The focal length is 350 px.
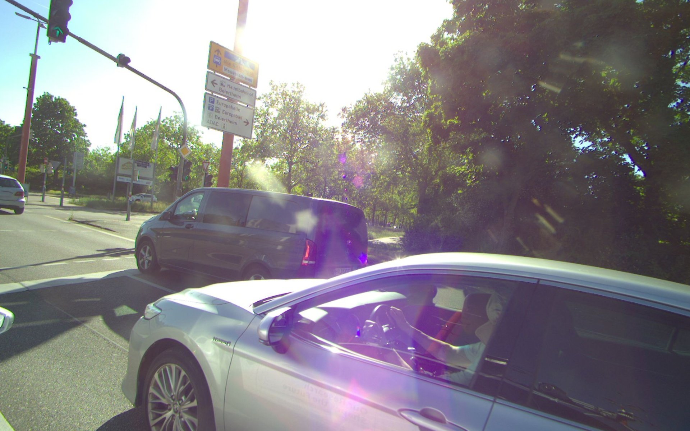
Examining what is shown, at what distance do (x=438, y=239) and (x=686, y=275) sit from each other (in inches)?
322

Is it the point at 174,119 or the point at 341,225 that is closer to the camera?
the point at 341,225

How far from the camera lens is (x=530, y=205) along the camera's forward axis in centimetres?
1710

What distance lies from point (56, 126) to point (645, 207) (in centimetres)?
6820

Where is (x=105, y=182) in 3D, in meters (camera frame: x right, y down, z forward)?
(-41.57, -7.04, 61.25)

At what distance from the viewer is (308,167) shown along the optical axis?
109 feet

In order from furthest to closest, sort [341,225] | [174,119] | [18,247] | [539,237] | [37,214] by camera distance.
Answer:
[174,119]
[37,214]
[539,237]
[18,247]
[341,225]

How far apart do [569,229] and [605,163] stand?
9.19ft

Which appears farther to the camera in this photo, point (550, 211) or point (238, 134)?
point (550, 211)

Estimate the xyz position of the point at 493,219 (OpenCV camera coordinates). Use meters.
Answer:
(7.02, -0.25, 16.86)

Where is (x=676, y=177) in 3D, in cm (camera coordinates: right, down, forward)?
(863, -120, 927)

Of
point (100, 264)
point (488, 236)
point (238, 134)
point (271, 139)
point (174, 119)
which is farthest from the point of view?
point (174, 119)

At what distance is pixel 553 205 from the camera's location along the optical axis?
15925 millimetres

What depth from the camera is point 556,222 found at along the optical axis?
47.1 ft

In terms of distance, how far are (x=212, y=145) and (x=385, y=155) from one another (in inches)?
2131

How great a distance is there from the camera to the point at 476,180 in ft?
46.0

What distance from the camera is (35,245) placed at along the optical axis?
29.4 feet

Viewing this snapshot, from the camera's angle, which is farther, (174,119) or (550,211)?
(174,119)

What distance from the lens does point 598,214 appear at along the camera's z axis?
13868 mm

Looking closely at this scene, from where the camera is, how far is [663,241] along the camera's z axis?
12050 millimetres

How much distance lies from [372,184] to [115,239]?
21.5 metres

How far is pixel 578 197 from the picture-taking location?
14893mm

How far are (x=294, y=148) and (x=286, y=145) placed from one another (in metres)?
4.78
